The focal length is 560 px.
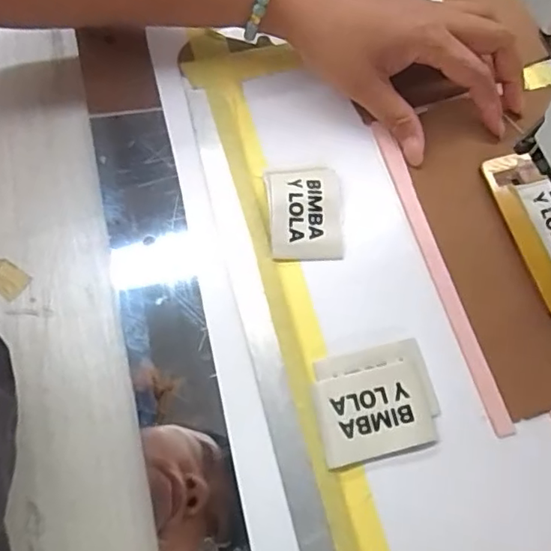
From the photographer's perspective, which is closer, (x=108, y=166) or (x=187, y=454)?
(x=108, y=166)

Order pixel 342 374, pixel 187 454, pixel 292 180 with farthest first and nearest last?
1. pixel 187 454
2. pixel 292 180
3. pixel 342 374

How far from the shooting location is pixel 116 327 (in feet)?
1.08

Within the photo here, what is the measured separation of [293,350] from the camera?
0.30m

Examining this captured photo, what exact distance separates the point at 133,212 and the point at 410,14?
0.667 feet

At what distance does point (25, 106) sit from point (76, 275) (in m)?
0.14

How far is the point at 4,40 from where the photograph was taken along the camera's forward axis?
1.314ft

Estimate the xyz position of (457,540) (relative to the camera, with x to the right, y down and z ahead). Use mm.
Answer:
(87, 123, 276)

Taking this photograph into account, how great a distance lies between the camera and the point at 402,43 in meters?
0.31

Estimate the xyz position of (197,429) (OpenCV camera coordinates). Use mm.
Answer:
(-84, 164, 650)

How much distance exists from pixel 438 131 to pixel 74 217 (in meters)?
0.24

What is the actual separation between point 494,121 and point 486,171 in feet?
0.10

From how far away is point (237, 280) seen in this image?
1.065 feet

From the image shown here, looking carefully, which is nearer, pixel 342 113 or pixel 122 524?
pixel 122 524

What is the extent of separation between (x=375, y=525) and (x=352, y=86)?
0.24 metres

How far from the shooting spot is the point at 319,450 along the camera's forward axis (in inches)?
11.30

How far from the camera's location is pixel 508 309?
0.31 metres

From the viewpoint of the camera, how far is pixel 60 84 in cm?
38.8

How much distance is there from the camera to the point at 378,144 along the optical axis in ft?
1.14

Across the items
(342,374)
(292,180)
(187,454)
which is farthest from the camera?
(187,454)

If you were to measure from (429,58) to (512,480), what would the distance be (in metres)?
0.23

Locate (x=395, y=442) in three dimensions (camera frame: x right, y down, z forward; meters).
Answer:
(0.061, 0.080, 0.286)

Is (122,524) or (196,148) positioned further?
(196,148)
